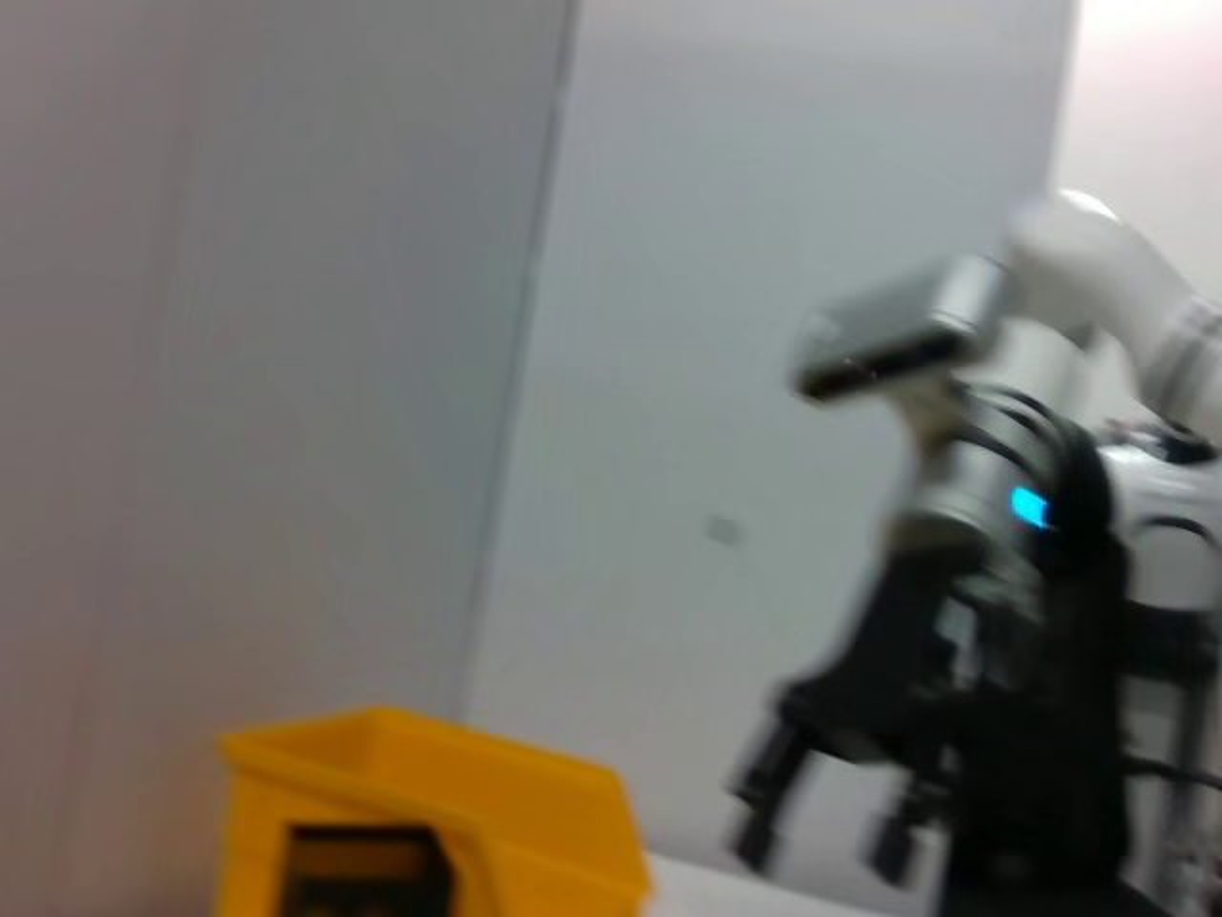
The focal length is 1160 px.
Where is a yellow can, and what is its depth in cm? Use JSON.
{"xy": [430, 812], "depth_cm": 57.7}
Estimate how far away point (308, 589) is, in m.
0.765
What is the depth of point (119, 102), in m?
0.571
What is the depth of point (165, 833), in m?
0.672
